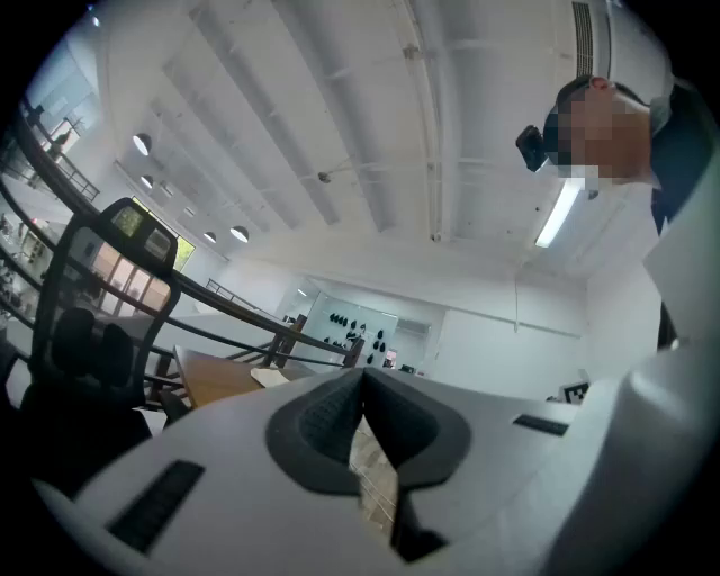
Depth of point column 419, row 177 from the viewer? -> About 2.27m.
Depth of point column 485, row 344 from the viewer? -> About 1.97m.
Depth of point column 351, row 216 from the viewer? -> About 3.83m.
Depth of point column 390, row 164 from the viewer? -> About 2.25m.
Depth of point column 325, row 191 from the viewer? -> About 3.42m.
